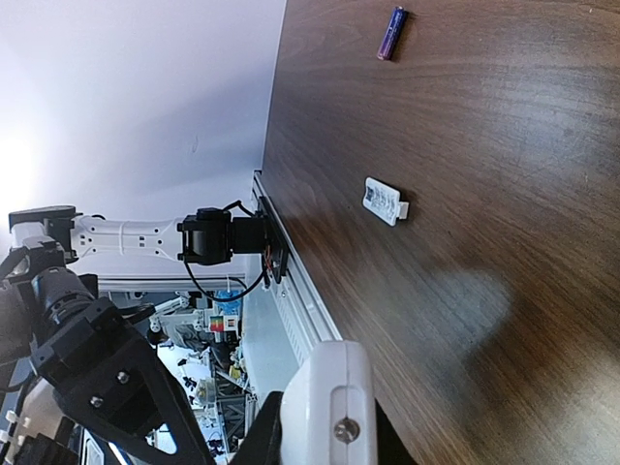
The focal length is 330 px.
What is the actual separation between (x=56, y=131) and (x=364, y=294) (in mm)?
700

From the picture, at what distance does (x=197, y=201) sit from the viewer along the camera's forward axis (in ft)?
2.305

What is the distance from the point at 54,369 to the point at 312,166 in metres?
0.327

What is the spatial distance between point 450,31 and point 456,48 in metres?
0.014

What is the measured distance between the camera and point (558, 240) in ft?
0.362

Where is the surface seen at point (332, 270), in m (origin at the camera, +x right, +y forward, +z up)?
(0.018, 0.328, -0.040)

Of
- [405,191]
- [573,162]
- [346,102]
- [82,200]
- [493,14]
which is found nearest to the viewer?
[573,162]

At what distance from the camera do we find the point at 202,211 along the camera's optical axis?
0.488 meters

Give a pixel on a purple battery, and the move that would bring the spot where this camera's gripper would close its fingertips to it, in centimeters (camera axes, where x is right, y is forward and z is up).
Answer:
(391,33), offset (5.5, 11.3, 19.8)

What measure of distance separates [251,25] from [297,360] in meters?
0.603

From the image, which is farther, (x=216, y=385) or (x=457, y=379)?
(x=216, y=385)

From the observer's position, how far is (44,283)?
192mm

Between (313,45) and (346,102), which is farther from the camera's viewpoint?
(313,45)

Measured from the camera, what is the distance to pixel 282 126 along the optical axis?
0.510m

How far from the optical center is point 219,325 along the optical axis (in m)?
0.989

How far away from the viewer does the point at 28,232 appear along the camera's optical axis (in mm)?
352

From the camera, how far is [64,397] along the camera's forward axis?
12.1 centimetres

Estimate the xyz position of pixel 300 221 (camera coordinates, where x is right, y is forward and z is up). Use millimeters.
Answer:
(-18, 422, 12)

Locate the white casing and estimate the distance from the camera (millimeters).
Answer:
(329, 412), 59 millimeters
